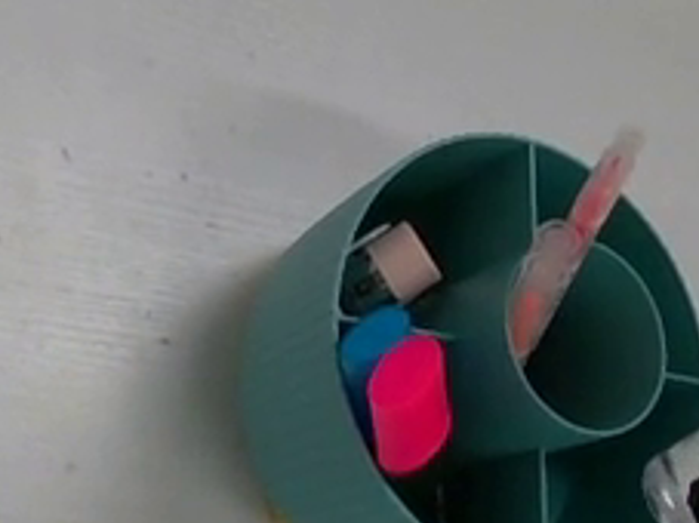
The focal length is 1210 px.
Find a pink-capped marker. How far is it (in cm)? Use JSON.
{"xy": [411, 404], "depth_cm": 32.7}
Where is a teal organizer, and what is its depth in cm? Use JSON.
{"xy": [534, 506], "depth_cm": 37.1}
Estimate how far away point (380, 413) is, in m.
0.33
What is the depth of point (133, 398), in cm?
40.9
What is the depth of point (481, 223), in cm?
41.4
